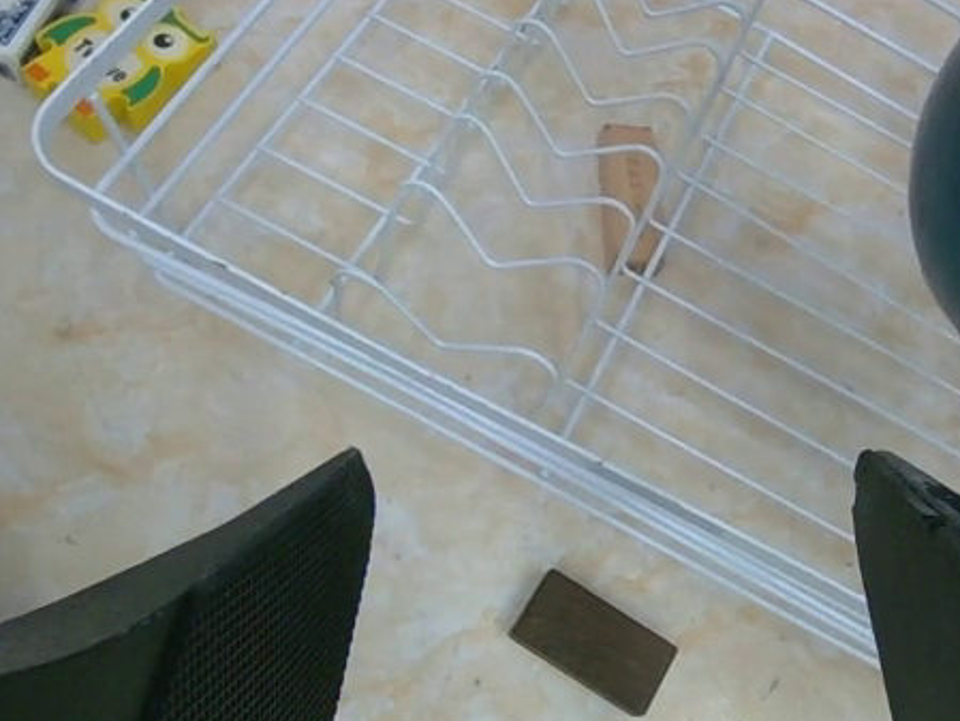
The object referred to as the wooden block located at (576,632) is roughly 2 inches long.
